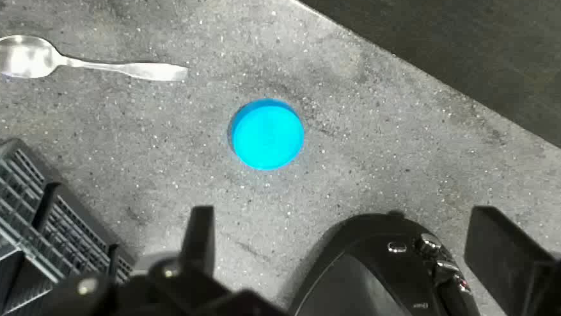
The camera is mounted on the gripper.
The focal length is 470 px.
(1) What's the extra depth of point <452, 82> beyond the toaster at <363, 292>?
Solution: approx. 1.133 metres
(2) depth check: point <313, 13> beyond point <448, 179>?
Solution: nope
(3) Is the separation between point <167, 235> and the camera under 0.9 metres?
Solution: yep
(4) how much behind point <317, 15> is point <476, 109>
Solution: approx. 0.082 metres
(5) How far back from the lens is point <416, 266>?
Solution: approx. 0.495 metres
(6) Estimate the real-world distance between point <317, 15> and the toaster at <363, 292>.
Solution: approx. 0.289 metres
